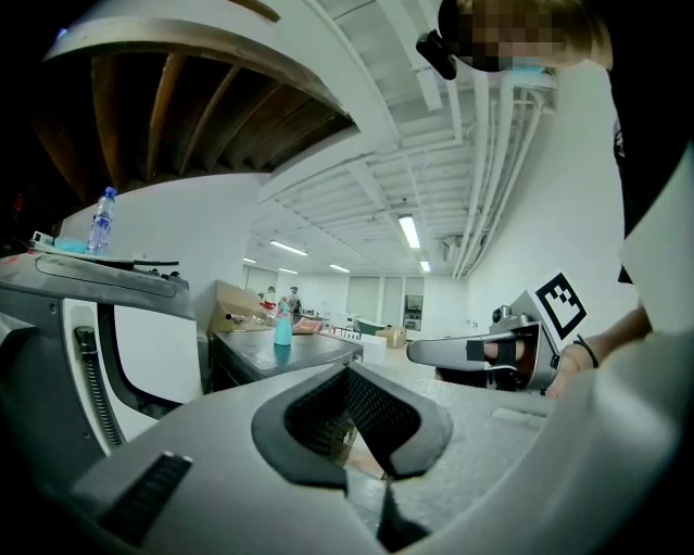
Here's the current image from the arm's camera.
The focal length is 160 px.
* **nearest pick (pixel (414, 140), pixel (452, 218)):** pixel (414, 140)
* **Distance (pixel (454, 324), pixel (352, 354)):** 16.7 ft
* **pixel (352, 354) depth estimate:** 2.4 ft
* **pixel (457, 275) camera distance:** 14.8 ft
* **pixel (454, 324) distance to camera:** 14.6 ft
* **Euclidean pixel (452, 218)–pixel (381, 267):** 9.7 ft
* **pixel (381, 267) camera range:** 17.2 ft
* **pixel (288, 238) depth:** 13.8 ft
